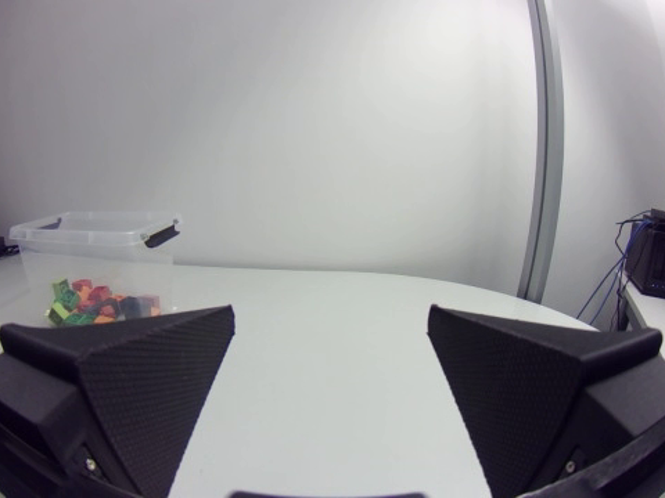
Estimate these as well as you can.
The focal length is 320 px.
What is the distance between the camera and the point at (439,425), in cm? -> Around 28.9 cm.
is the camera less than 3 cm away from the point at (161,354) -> No.
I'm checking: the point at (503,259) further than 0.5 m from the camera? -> Yes.
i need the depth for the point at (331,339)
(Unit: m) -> Around 0.475 m.
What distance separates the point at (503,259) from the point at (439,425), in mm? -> Around 725 mm.
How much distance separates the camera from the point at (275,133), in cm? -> Around 72.9 cm.
